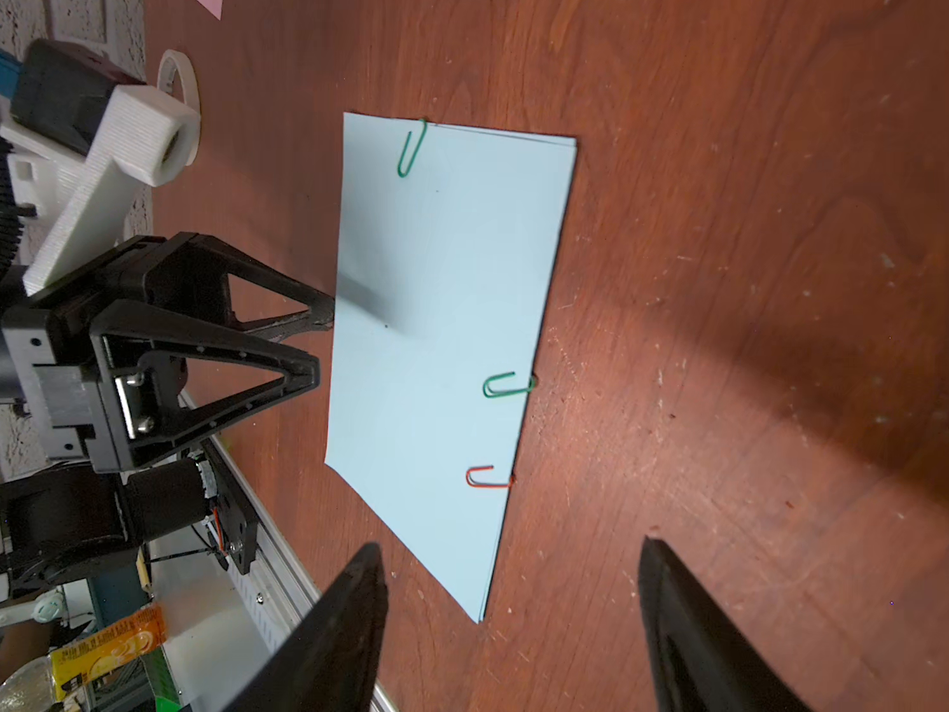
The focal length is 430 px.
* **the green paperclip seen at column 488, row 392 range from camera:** 0.19 m.
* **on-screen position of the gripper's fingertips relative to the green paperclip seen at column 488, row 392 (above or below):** Below.
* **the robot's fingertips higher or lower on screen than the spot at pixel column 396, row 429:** Lower.
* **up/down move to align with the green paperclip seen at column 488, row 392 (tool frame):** 0.02 m down.
